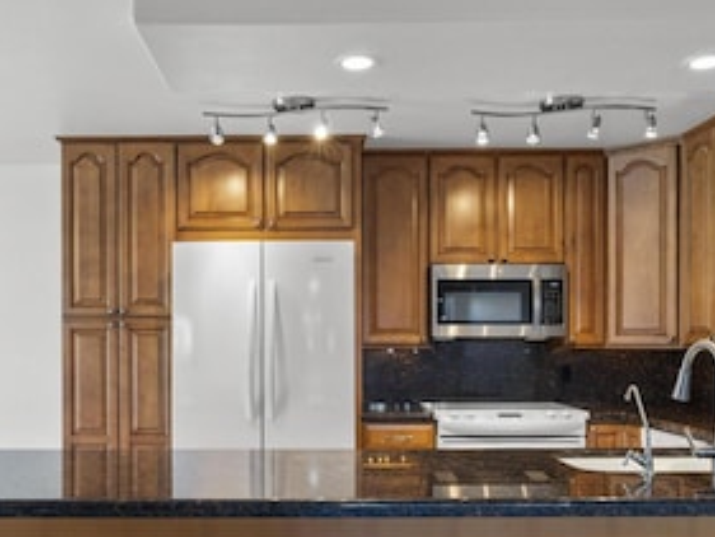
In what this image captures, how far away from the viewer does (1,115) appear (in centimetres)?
365

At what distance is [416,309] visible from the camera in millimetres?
4296

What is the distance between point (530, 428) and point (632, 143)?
1.57m

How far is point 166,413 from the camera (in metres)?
3.83

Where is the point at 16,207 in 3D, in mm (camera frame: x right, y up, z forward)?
(-2059, 360, 4611)

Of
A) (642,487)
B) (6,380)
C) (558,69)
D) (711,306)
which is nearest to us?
(642,487)

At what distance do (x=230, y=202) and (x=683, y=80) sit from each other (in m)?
2.14

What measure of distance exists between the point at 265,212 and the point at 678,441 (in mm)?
2248

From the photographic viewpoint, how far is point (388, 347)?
4.49m

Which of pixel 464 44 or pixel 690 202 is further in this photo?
pixel 690 202

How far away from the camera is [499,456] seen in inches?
99.3

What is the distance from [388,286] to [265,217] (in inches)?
32.1

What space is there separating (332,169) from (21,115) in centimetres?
150

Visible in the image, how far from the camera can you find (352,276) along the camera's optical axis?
12.6 ft

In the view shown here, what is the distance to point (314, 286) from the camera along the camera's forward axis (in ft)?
12.5

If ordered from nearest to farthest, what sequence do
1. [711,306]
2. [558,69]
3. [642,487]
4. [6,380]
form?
[642,487]
[558,69]
[711,306]
[6,380]

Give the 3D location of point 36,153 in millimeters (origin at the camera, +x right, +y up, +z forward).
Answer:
(-1827, 640, 4386)

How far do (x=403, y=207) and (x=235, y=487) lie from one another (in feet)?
8.72

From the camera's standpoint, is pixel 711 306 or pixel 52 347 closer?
pixel 711 306

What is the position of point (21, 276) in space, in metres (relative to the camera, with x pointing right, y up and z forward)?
(-2.03, -0.05, 4.58)

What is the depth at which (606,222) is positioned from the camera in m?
4.37

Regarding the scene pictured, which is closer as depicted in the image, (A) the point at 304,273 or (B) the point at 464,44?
(B) the point at 464,44

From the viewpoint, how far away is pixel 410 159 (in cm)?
439
